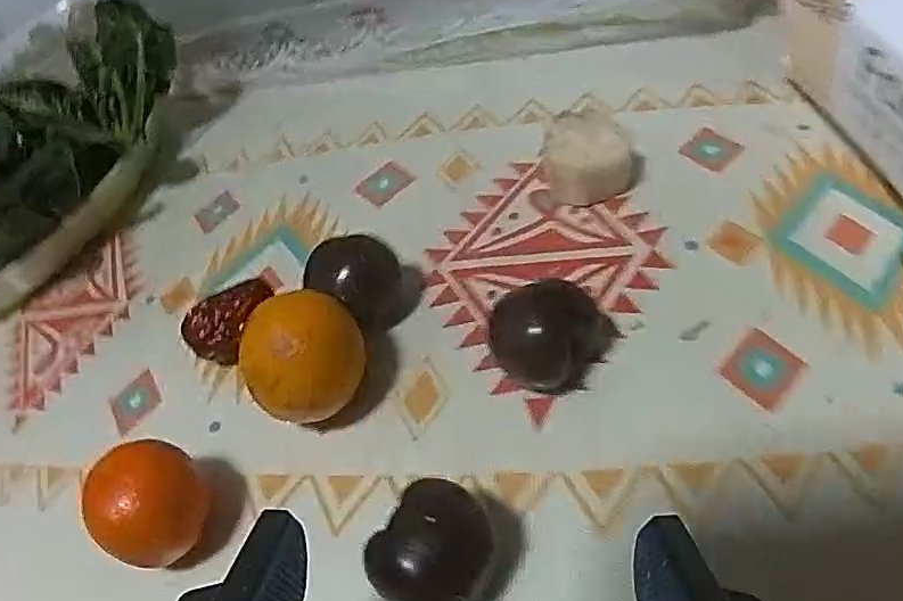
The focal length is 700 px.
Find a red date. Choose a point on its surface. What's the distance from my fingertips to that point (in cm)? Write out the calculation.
Where the fingertips would meet: at (472, 539), depth ≈ 12.9 cm
Red date: at (222, 317), depth ≈ 19.7 cm
Ahead = object depth - fingertip depth = 19.7 - 12.9 = 6.8 cm
Right of the fingertips ≈ -7.3 cm
Down from the fingertips ≈ -4.5 cm
Total distance = sqrt(ahead^2 + right^2 + down^2) = sqrt(6.8^2 + (-7.3)^2 + (-4.5)^2) = 10.9 cm
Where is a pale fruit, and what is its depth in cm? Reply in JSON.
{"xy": [590, 157], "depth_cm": 20.3}
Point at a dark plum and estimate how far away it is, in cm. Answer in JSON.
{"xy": [431, 545], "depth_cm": 13.2}
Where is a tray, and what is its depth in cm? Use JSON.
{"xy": [64, 247], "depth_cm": 25.4}
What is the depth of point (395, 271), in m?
0.20
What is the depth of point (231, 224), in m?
0.25
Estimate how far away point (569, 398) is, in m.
0.17
